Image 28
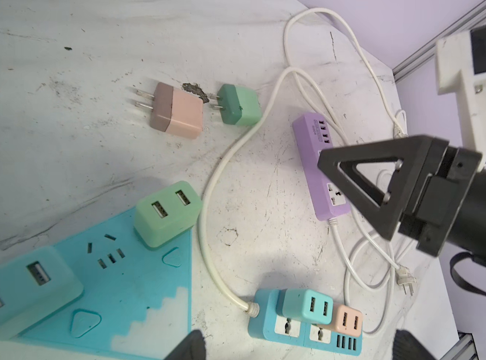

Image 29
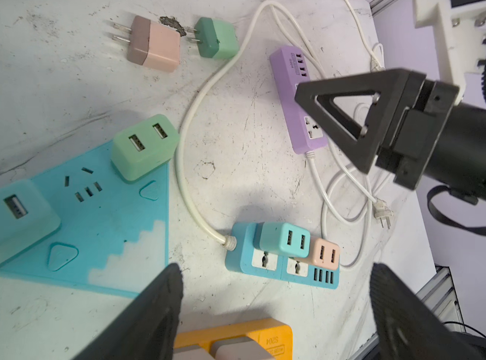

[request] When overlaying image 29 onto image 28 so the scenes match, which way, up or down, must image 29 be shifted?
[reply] down
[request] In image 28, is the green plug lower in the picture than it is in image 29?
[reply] yes
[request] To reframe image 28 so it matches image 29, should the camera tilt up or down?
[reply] down
